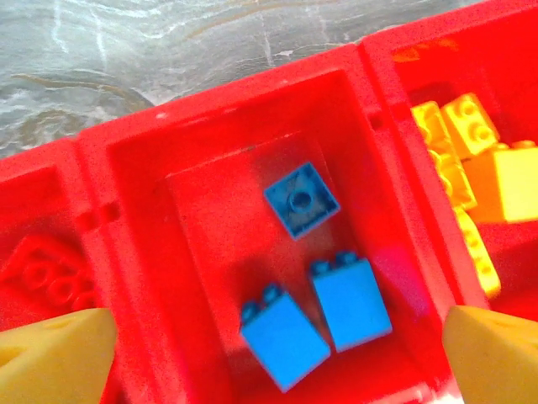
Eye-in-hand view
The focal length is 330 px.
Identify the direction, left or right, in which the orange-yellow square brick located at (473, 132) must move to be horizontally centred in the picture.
Left.
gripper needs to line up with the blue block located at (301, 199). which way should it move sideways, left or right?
Right.
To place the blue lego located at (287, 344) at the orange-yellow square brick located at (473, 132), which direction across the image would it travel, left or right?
Right.
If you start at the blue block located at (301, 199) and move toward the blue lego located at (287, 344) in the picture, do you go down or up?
Down.
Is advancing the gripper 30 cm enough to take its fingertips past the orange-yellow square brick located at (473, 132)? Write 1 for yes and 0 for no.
1
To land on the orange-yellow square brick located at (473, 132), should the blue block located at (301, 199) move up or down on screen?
Up.
